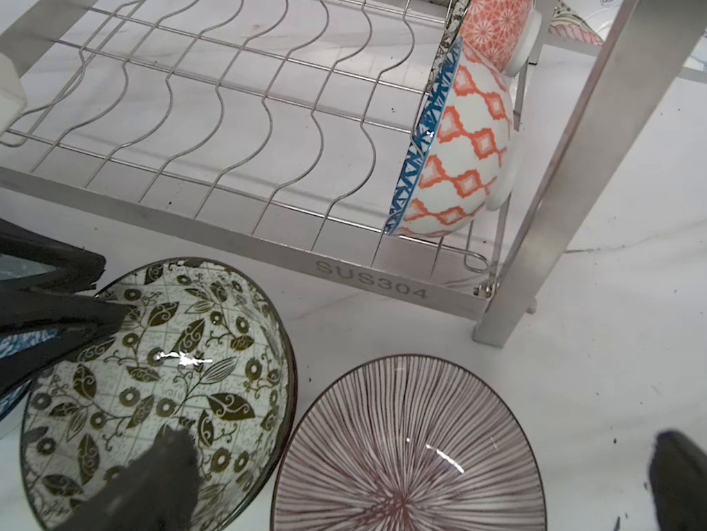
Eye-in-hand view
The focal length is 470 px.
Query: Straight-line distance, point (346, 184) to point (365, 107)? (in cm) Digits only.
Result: 7.7
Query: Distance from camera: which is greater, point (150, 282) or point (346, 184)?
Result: point (346, 184)
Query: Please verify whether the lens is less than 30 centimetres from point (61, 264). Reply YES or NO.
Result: YES
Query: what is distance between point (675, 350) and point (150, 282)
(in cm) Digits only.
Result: 32.0
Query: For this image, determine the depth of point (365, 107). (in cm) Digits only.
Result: 38.8
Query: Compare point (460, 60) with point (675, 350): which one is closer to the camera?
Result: point (460, 60)
